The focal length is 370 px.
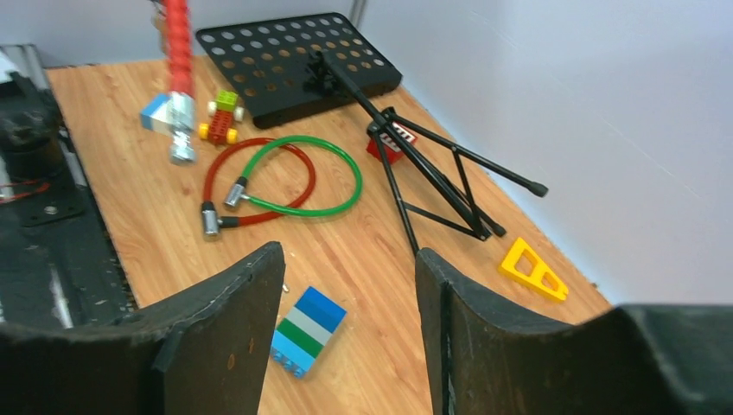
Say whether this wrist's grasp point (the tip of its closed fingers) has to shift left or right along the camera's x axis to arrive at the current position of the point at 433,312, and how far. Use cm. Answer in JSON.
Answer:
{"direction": "right", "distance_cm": 2.5}

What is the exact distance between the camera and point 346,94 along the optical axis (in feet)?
2.601

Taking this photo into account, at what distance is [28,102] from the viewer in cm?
43.9

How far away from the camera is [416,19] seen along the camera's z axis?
0.888 metres

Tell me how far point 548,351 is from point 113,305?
0.543 metres

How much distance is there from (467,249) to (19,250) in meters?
0.666

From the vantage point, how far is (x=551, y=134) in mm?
721

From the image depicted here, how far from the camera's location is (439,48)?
864mm

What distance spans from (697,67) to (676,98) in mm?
46

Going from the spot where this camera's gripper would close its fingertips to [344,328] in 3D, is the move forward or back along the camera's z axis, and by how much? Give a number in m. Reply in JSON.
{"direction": "forward", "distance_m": 0.380}

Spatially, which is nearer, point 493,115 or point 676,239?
point 676,239

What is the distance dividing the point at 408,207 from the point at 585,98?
0.370 metres

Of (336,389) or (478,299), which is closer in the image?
(478,299)

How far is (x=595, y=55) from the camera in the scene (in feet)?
2.044

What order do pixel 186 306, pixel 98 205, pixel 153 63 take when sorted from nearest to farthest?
pixel 186 306, pixel 98 205, pixel 153 63

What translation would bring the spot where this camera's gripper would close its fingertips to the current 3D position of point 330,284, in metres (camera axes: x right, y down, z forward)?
(-0.043, 0.101, 0.416)

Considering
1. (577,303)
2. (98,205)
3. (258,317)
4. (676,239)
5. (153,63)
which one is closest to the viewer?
(258,317)

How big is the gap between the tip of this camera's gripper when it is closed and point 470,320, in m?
0.082

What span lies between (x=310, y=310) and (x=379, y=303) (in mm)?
119

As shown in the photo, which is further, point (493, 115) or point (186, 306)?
point (493, 115)

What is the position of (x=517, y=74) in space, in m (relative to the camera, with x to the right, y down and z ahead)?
(0.310, -0.262, 0.738)

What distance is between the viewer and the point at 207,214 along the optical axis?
0.548 m

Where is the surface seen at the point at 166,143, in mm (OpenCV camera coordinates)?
(-338, -107, 635)

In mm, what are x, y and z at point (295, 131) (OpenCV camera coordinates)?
(-135, -147, 744)

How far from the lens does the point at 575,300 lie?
69.1 centimetres

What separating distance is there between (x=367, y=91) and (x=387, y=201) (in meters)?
0.297

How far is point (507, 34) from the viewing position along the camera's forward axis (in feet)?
2.389
